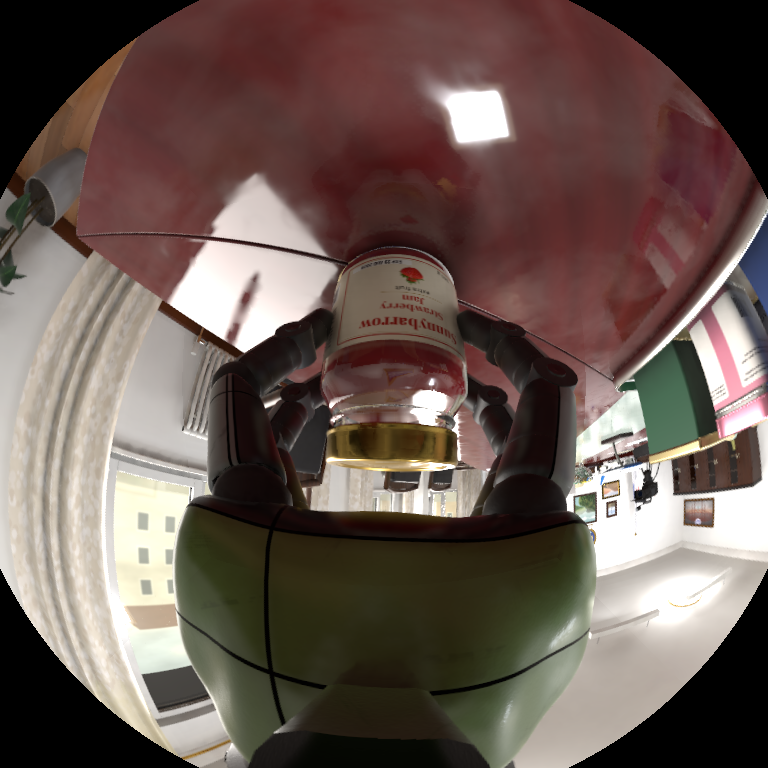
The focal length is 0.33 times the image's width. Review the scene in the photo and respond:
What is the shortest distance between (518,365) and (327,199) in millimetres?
110

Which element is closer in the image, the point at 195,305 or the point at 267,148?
the point at 267,148

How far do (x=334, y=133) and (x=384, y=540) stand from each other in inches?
4.96

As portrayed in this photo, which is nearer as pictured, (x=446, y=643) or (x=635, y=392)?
(x=446, y=643)

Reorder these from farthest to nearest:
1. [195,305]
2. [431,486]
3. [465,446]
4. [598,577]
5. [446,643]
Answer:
[598,577] > [431,486] > [465,446] > [195,305] > [446,643]

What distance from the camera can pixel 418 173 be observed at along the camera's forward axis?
3.27 inches

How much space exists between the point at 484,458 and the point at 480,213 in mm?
1064

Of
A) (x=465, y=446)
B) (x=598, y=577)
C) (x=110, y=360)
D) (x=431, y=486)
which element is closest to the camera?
(x=465, y=446)

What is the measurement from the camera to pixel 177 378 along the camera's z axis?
120.5 centimetres

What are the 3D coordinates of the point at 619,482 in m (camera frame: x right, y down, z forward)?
(5.709, 2.388, 4.023)

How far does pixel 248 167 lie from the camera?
74 mm

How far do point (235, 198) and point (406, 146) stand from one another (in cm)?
8.4

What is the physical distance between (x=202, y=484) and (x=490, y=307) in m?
1.874

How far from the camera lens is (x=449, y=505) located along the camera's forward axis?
7.176 metres

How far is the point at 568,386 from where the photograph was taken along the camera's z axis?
0.066 meters

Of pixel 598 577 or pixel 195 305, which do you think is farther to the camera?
pixel 598 577

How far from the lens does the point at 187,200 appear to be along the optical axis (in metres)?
0.081

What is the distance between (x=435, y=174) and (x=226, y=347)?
6.196 ft

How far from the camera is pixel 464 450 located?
77.4 cm

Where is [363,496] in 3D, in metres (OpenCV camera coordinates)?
(-0.248, 1.363, 2.901)

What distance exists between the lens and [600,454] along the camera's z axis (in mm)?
1405

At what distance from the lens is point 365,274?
0.373 ft

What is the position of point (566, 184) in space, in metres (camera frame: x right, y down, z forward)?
(0.084, -0.092, 0.071)
